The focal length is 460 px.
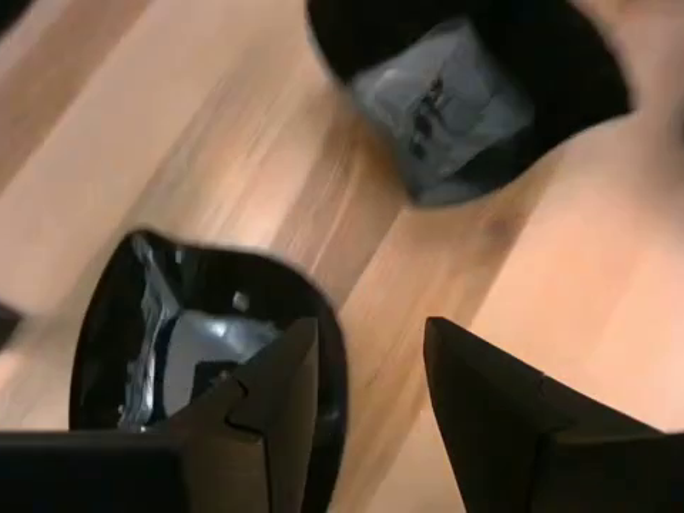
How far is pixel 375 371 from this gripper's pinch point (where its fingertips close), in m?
0.060

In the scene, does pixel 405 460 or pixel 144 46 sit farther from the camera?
pixel 144 46

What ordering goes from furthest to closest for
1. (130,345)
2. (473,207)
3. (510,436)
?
(473,207)
(130,345)
(510,436)

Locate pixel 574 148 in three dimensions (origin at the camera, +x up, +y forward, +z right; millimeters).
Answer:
(43, 184, 92)

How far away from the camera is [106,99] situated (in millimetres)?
177

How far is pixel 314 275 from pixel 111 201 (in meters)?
0.081

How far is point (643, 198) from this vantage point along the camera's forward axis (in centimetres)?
18.2

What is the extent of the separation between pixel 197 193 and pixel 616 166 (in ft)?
0.537

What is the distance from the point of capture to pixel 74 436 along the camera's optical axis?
3.5cm

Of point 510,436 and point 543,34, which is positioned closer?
point 510,436

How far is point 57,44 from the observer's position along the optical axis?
180 mm

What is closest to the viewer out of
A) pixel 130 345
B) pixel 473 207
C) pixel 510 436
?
pixel 510 436

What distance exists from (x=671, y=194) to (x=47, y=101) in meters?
0.247

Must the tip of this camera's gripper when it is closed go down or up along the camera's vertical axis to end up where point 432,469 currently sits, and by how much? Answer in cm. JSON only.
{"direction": "down", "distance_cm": 5.4}

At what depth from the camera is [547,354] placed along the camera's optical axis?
16.9 cm

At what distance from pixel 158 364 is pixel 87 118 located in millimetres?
99

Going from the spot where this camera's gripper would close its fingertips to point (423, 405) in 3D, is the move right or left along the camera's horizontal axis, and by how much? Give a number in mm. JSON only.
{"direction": "right", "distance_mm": 21}

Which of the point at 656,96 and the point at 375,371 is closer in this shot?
the point at 375,371

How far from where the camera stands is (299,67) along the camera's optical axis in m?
0.184

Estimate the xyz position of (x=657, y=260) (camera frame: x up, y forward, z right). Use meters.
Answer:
(-0.001, 0.178, 0.121)

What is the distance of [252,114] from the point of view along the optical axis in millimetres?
180

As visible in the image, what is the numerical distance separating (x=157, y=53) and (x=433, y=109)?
0.111m

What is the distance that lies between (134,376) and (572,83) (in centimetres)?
18.6

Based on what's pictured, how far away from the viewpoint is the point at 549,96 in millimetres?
173

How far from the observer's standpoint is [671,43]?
7.65 inches

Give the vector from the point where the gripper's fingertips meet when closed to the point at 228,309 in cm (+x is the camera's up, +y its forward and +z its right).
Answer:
(0.1, 5.2, -4.8)

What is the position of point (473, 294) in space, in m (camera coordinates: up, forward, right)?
(-0.014, 0.172, 0.049)
